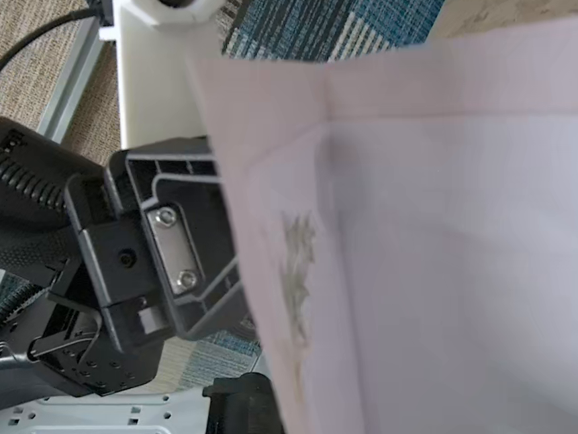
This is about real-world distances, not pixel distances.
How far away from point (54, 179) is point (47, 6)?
18.52 inches

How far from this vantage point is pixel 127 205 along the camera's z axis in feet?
0.560

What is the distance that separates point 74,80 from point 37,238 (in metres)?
0.447

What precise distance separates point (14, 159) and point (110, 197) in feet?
0.265

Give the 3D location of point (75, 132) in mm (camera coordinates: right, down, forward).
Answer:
(-277, -99, 641)

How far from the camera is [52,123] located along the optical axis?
616 mm

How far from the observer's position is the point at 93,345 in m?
0.261

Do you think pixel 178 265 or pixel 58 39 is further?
pixel 58 39

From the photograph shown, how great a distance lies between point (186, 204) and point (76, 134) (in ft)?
1.786

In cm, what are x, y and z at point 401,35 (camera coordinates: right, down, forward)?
(18.2, -26.3, 73.1)

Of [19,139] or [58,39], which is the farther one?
[58,39]

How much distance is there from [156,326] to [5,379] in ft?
0.575

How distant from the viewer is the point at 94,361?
265 mm

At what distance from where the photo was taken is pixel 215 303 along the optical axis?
155 millimetres

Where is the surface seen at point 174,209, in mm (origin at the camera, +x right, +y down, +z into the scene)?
(-39, -1, 162)

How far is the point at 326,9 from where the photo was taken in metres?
0.696

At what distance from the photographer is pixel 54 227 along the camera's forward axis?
228mm

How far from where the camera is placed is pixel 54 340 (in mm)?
268

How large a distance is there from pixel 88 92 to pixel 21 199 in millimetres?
456

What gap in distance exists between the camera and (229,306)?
0.493 feet

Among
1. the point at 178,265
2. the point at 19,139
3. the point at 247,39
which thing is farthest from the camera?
the point at 247,39

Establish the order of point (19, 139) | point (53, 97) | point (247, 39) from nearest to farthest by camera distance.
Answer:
1. point (19, 139)
2. point (53, 97)
3. point (247, 39)
